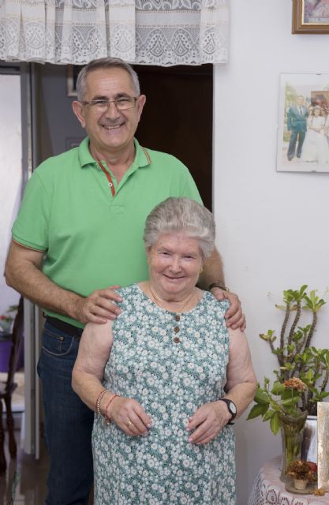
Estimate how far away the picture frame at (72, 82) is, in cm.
437.5
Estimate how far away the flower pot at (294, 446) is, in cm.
246.3
